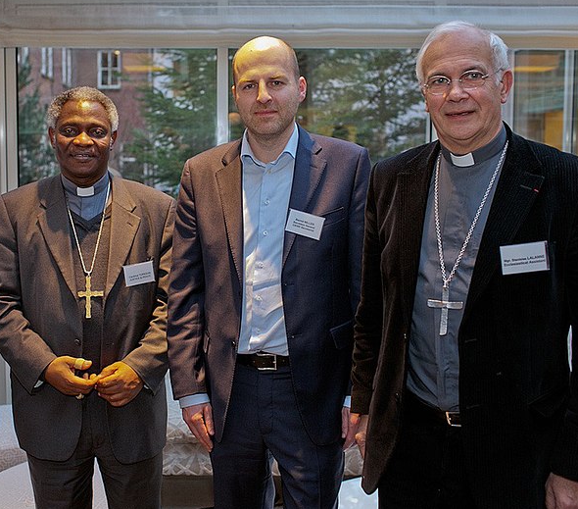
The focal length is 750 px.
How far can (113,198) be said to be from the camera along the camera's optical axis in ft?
8.15

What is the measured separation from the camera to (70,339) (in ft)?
7.75

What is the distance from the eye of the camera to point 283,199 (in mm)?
2221

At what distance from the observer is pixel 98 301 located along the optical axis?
2.38 m

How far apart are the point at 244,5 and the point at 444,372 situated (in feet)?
10.3

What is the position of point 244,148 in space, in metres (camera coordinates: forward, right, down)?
(2.28, -0.14, -0.32)

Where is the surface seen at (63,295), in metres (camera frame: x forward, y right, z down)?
(2.36, -0.71, 0.13)

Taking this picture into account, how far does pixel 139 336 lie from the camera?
2434 millimetres

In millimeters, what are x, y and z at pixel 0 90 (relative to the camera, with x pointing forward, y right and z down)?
(4590, -1768, -1002)

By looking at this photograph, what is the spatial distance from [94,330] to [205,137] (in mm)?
2498

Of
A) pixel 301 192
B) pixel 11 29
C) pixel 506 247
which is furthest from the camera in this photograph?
pixel 11 29

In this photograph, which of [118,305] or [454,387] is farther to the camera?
[118,305]

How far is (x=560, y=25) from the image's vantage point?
437cm

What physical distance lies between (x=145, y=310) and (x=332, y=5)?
261cm

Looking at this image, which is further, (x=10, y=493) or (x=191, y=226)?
(x=10, y=493)

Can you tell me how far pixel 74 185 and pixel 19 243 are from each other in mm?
257

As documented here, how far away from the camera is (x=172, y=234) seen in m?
2.42

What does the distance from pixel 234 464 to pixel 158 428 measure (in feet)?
1.29

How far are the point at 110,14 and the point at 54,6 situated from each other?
0.33 meters

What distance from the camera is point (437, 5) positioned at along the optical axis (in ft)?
14.3

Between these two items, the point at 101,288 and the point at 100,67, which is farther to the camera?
the point at 100,67

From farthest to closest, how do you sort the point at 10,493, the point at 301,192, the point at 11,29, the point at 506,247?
the point at 11,29
the point at 10,493
the point at 301,192
the point at 506,247

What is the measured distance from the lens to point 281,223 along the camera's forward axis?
220 cm
